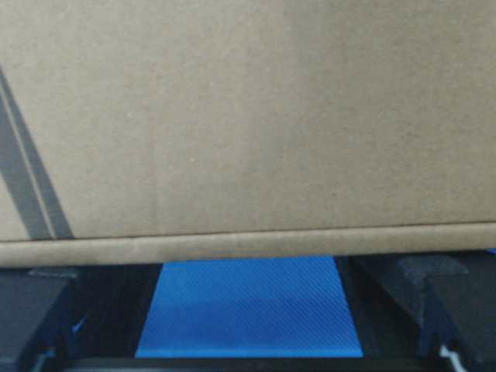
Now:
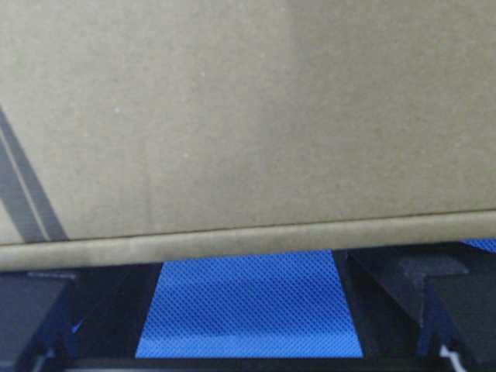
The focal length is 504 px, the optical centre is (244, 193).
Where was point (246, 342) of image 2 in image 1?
hidden
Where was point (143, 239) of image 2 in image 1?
moved
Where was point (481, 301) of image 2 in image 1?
on the gripper
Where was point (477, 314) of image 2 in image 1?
on the gripper
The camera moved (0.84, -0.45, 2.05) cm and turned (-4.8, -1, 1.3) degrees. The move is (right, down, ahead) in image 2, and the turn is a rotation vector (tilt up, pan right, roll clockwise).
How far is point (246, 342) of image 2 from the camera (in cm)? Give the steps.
In image 1: hidden, so can't triangulate
Estimated depth ≈ 18.5 cm
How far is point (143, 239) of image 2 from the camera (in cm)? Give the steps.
In image 1: it moved, so can't triangulate
Estimated depth ≈ 9.3 cm
